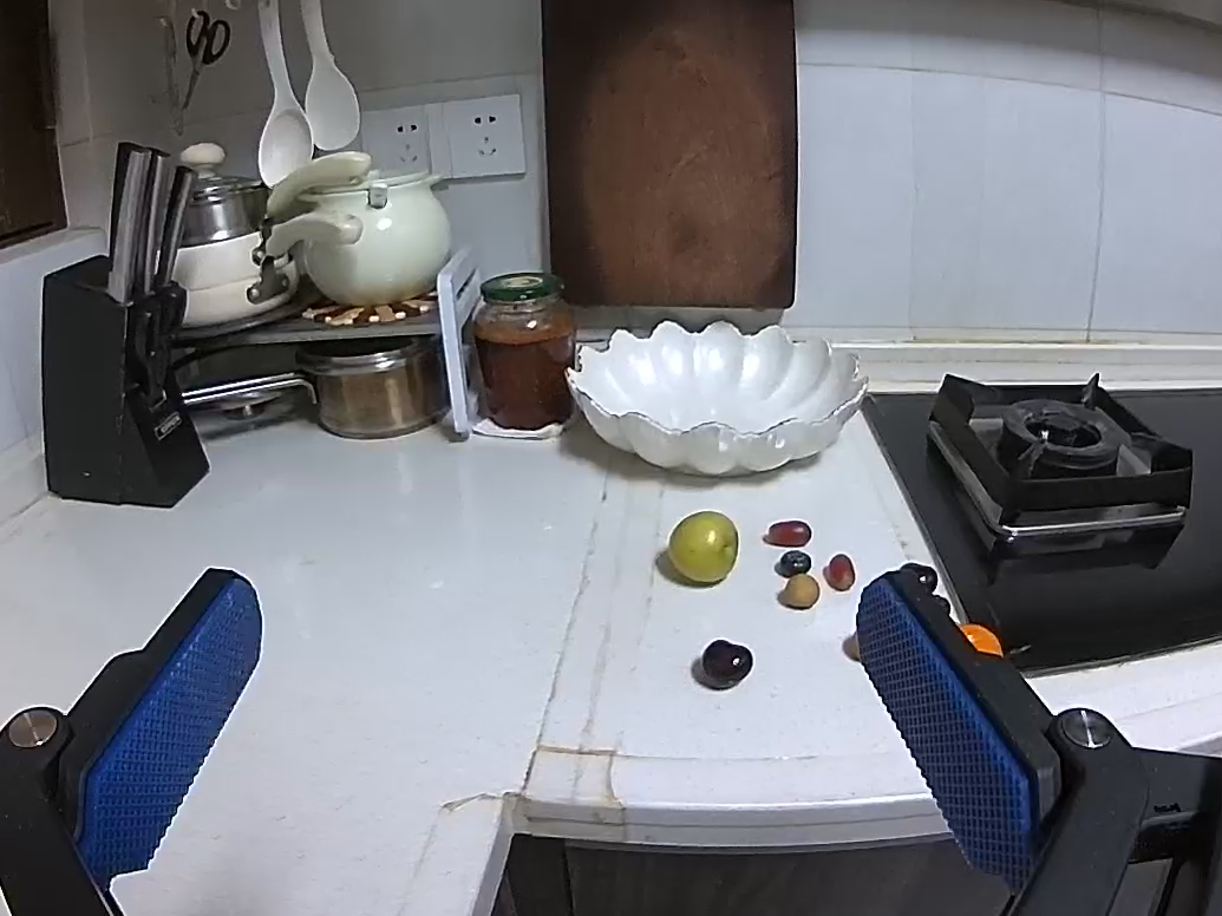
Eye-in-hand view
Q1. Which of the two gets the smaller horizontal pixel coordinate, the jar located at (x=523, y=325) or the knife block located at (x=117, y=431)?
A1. The knife block.

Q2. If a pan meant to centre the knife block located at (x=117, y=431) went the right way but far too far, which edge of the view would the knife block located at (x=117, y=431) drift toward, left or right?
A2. Right.

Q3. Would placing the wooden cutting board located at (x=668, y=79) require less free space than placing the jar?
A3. No.

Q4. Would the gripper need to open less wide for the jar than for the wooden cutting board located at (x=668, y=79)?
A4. Yes.

